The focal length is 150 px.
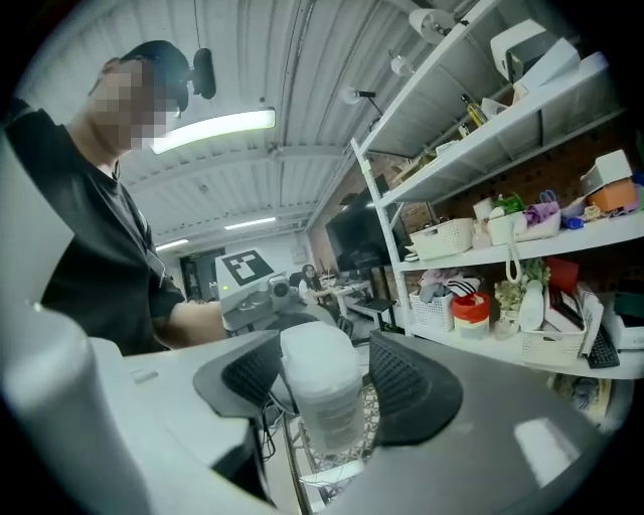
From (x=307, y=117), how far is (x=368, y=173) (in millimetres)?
1286

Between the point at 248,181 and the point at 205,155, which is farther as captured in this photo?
the point at 248,181

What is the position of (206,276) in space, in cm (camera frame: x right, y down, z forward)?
(-347.3, 57.0, 392.4)

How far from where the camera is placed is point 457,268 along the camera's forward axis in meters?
0.782

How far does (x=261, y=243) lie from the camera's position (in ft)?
14.916

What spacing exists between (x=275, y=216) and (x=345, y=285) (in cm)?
233.0

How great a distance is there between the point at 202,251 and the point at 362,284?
15.185 ft

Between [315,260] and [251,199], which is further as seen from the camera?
[315,260]

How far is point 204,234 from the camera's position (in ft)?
11.211

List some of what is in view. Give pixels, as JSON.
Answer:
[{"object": "lid", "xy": [316, 352]}]

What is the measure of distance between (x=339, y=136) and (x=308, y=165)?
0.743 meters

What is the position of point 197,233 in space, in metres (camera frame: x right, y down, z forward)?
(-3.008, -0.566, 3.057)

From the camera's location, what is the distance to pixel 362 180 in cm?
191.7

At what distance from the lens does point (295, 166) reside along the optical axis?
90.93 inches

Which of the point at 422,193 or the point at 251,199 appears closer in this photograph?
the point at 422,193

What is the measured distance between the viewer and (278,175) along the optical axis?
7.852ft

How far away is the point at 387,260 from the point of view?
1.194m

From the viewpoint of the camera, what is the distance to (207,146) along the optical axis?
4.371 ft
